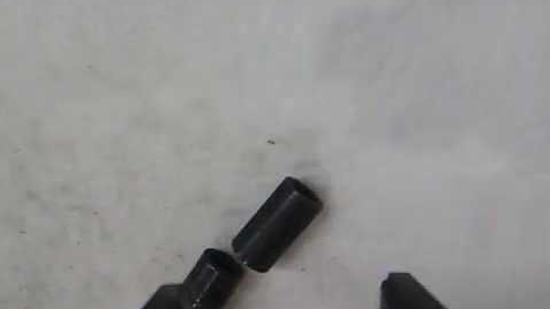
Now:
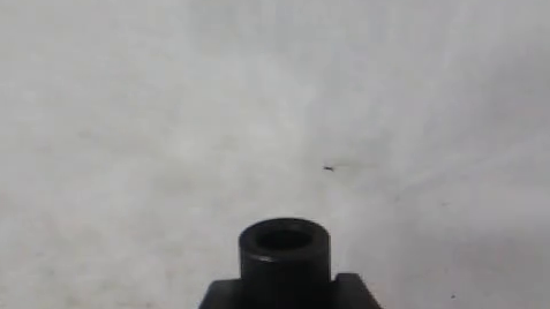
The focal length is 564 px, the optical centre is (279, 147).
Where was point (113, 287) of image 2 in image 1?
[70, 192]
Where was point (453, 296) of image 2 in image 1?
[332, 263]
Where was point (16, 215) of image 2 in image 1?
[8, 112]
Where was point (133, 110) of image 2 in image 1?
[134, 57]
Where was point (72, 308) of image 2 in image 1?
[29, 201]
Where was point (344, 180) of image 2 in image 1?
[278, 155]
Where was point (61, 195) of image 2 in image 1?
[52, 107]
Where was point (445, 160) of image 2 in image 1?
[354, 160]
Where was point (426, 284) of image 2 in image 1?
[315, 248]
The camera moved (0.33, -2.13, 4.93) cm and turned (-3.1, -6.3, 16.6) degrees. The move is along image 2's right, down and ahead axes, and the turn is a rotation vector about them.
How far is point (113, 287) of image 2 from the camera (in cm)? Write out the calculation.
In image 1: (70, 192)
Lens distortion: small
With the camera's turn undone = (70, 192) rotated by (3.1, 6.3, -16.6) degrees = (154, 208)
Shift in y = 208 - 287 = -79 px
Pixels from centre = 208 - 147 = 61 px
Depth = (focal length * move down - pixels from centre * move ahead) / shift = (564 * (-2.13) - 61 * 4.93) / (-79) = (-1201.32 - 300.73) / (-79) = -1502.05 / (-79) = 19.0 cm
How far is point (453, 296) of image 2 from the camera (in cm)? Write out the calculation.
In image 1: (332, 263)
Lens distortion: small
With the camera's turn undone = (332, 263) rotated by (3.1, 6.3, -16.6) degrees = (421, 205)
Shift in y = 205 - 296 = -91 px
Pixels from centre = 205 - 147 = 58 px
Depth = (focal length * move down - pixels from centre * move ahead) / shift = (564 * (-2.13) - 58 * 4.93) / (-91) = (-1201.32 - 285.94) / (-91) = -1487.26 / (-91) = 16.3 cm
